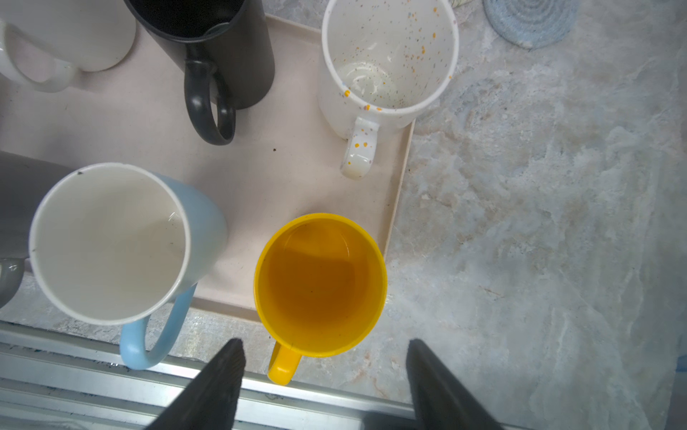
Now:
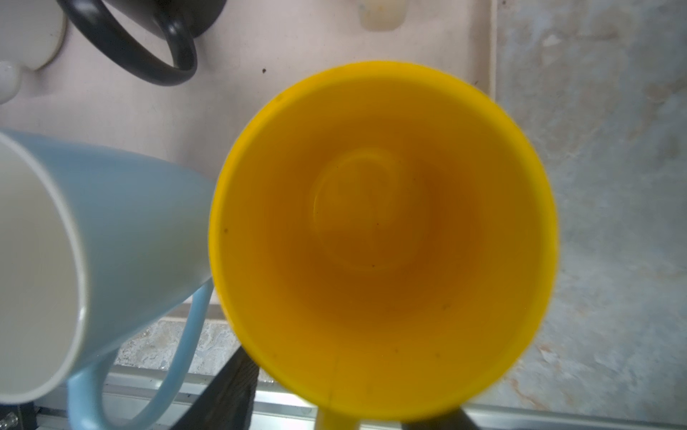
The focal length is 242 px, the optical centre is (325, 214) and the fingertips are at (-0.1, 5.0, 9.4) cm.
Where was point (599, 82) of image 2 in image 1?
[440, 224]
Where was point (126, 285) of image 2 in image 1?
[192, 271]
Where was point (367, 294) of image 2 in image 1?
[308, 307]
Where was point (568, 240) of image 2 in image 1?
[414, 301]
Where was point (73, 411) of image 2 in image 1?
[124, 340]
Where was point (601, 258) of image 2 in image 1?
[427, 314]
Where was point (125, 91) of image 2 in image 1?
[163, 118]
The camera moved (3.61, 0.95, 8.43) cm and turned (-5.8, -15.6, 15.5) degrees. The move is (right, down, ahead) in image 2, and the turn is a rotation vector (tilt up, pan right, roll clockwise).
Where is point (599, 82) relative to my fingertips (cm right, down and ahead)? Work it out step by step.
In image 1: (440, 224)
Lens distortion: small, but non-square pixels can throw off triangulation
Depth: about 12.7 cm
Right of the camera: about 14.5 cm
Down from the camera: about -6.5 cm
Offset = (right, down, depth) - fingertips = (14.5, -6.5, 12.7) - (-0.1, 5.0, 9.4) = (14.6, -11.5, 3.3) cm
Between the fingers? no
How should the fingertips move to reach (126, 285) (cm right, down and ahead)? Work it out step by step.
In image 1: (192, 271)
Lens distortion: small
Corrected for the turn = (192, 271) rotated by (5.8, 15.6, -15.5) degrees = (284, 263)
Shift in x = 284 - 126 = 158 px
Pixels from centre = 284 - 325 = -41 px
Depth = (focal length * move right - pixels from centre * move ahead) / shift = (242 * 3.61 - (-41) * 8.43) / 158 = (873.62 - (-345.63)) / 158 = 1219.25 / 158 = 7.7 cm
Right of the camera: about -6.3 cm
Down from the camera: about 2.1 cm
Offset = (right, down, depth) - fingertips = (-6.3, 2.1, 7.7) - (-0.1, 5.0, 9.4) = (-6.2, -2.9, -1.7) cm
Between the fingers? no
